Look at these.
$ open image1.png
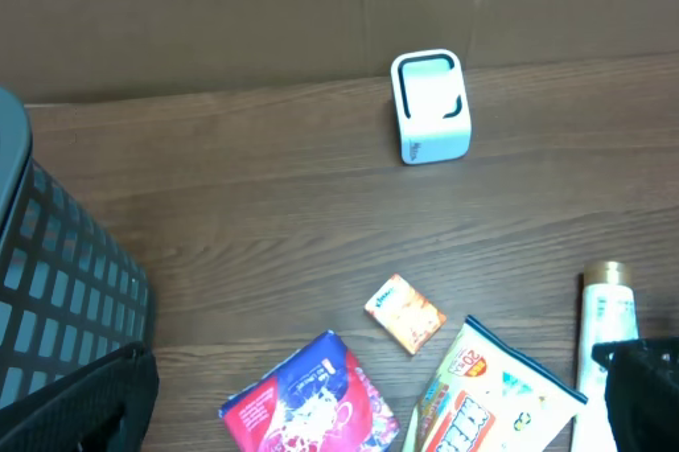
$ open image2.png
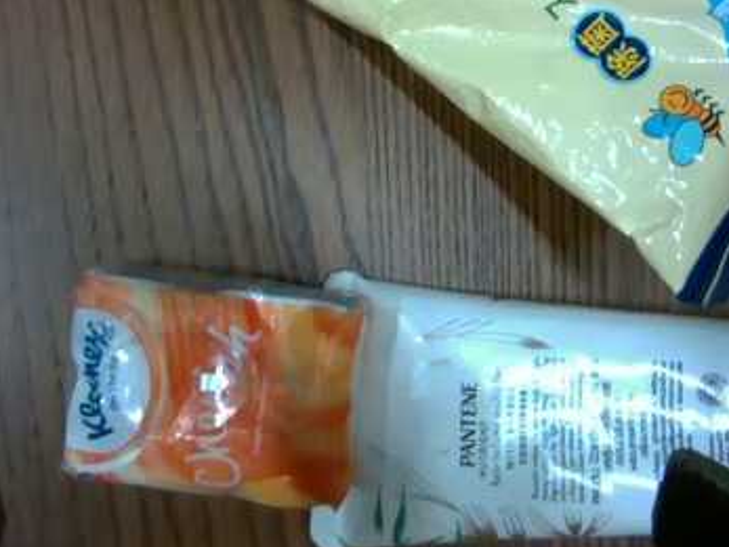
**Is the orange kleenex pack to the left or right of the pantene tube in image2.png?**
left

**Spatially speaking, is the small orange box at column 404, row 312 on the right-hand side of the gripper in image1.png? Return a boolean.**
true

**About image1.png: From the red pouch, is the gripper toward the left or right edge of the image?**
right

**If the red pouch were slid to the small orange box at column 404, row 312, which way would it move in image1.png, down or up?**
up

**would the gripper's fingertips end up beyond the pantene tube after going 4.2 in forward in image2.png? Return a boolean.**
true

